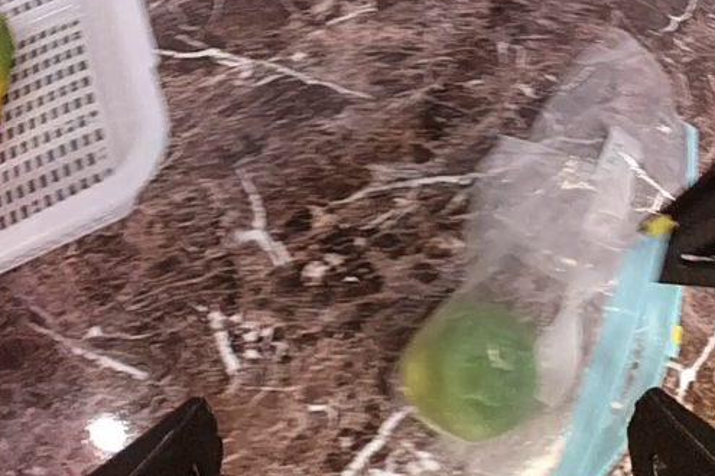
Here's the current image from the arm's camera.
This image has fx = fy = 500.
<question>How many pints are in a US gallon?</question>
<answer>There are 8 pints in a US gallon.</answer>
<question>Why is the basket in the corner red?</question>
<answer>The basket in the corner is actually white, not red.</answer>
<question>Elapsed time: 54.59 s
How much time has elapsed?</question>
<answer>54.59 s</answer>
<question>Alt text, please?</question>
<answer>Blurry close view of a bagged green item and a white basket on a brown marbled surface.</answer>
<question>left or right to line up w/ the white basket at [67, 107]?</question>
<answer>left</answer>
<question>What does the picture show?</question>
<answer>A clear zip bag with a round green object in it lies on a brown, white-veined marbled surface, near part of a white plastic basket.</answer>
